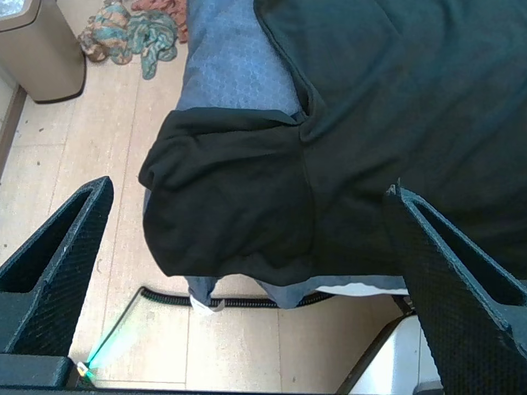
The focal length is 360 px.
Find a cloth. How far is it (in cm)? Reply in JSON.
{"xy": [120, 34], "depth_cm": 121.5}
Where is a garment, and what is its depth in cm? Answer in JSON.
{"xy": [432, 78], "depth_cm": 28.3}
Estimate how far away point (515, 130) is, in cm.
27.6
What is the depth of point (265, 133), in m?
0.298
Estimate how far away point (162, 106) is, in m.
1.109
